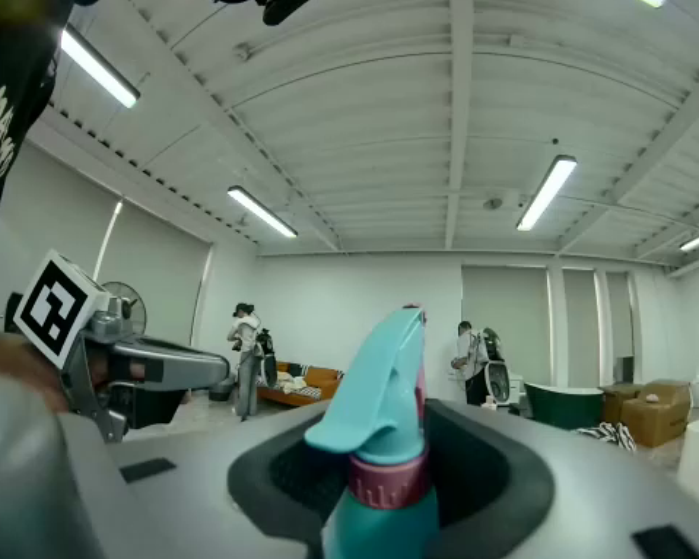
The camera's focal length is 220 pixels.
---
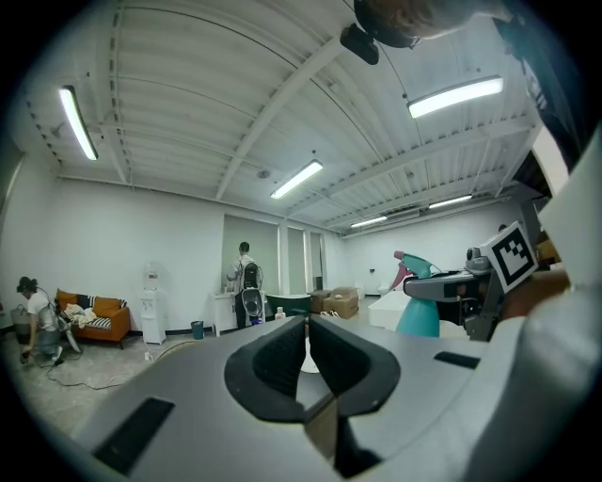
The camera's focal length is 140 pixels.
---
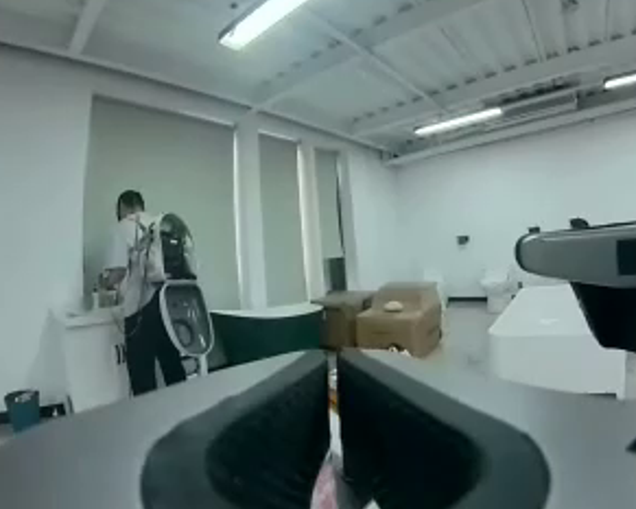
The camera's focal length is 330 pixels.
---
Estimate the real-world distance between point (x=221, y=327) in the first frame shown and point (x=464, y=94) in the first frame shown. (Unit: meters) 4.66 m
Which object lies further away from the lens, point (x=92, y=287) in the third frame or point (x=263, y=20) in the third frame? point (x=92, y=287) in the third frame
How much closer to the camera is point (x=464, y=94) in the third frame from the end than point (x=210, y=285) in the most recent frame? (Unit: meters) 2.04 m
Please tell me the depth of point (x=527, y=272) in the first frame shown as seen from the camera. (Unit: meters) 2.85 m
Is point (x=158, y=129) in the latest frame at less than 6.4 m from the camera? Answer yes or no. yes
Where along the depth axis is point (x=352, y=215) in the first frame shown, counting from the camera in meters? 3.13 m
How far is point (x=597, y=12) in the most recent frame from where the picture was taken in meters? 1.77 m
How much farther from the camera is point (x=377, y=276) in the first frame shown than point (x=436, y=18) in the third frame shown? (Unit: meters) 1.86 m
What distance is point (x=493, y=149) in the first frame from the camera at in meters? 1.54 m
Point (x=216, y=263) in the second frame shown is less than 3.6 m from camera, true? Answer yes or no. yes
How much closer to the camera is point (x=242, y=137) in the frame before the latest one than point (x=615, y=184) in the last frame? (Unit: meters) 1.79 m
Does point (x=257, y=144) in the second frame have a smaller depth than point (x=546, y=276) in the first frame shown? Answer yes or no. yes
